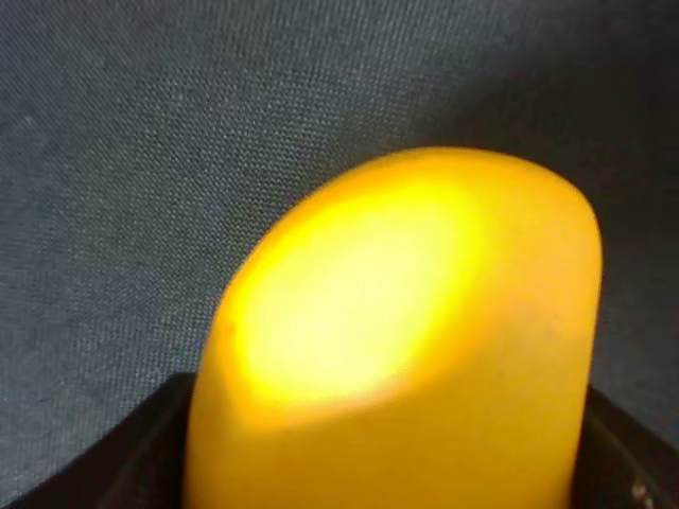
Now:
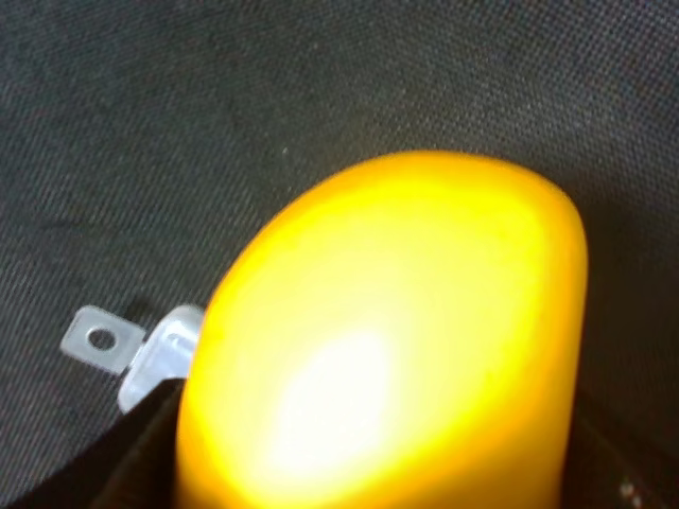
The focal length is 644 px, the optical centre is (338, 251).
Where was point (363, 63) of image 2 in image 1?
out of view
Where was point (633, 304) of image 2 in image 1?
out of view
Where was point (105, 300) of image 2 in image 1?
out of view
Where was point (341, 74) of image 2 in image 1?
out of view
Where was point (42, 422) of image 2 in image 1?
out of view
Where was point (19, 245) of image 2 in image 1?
out of view
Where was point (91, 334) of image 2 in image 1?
out of view
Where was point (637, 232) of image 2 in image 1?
out of view
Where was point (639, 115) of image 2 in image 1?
out of view
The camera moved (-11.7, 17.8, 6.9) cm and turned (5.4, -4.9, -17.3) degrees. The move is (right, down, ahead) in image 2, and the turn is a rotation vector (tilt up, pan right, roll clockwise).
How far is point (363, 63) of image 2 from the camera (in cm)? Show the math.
Match in image 1: out of view, so can't triangulate
Estimated depth ≈ 17.9 cm
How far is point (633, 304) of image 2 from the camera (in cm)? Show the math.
Match in image 1: out of view, so can't triangulate
Estimated depth ≈ 18.8 cm
